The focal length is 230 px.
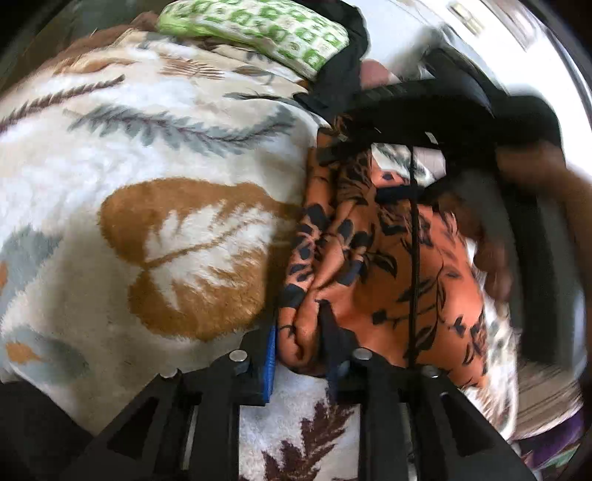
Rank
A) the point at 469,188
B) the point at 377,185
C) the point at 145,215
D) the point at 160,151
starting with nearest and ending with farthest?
the point at 469,188 < the point at 145,215 < the point at 160,151 < the point at 377,185

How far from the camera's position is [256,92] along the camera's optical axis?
0.926ft

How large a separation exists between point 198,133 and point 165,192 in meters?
0.083

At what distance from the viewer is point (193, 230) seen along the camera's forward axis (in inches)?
4.75

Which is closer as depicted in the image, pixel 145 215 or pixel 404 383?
pixel 404 383

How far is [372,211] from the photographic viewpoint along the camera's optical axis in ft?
0.503

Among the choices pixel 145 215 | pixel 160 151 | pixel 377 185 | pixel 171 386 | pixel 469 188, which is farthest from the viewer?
pixel 377 185

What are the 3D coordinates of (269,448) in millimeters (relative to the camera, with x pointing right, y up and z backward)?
(-12, -95, -80)

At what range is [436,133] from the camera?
8.3 centimetres

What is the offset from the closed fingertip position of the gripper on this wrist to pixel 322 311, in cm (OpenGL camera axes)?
(1.4, 0.6, 2.0)

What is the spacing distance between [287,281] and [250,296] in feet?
0.071

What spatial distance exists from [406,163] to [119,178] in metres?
0.570

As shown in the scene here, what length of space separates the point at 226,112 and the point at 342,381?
0.251 metres

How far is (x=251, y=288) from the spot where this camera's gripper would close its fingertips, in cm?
3.0

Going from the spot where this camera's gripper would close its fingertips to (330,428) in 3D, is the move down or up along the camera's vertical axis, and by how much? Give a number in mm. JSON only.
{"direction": "down", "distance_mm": 64}

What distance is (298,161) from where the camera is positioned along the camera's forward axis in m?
0.199

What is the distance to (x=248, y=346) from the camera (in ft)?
0.285

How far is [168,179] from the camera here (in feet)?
0.418

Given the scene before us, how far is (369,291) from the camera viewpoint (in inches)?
5.27

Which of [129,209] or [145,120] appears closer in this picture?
[129,209]

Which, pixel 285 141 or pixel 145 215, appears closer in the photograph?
pixel 145 215

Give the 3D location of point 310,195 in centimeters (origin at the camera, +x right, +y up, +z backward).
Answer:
(1.2, 4.3, -16.1)

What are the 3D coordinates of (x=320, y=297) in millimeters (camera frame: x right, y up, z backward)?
(14, -23, -118)

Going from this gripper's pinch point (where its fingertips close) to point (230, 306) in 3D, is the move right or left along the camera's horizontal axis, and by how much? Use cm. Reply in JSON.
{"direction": "left", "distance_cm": 3.2}

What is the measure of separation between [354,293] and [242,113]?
0.208 m

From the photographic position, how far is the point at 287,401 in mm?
99

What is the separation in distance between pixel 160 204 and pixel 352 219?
0.402 ft
